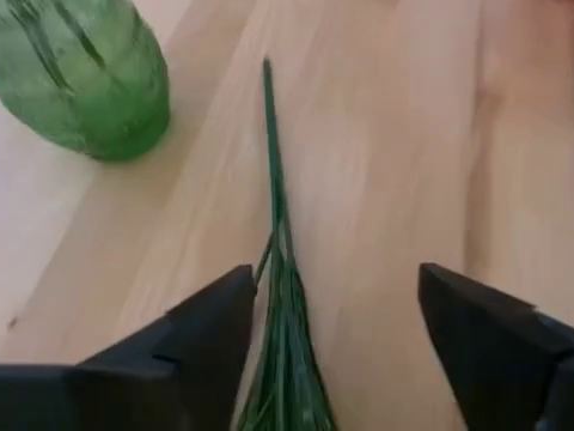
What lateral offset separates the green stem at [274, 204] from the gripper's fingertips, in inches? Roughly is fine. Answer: left: 1 inch
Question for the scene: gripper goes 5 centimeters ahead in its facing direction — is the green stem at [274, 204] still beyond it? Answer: yes
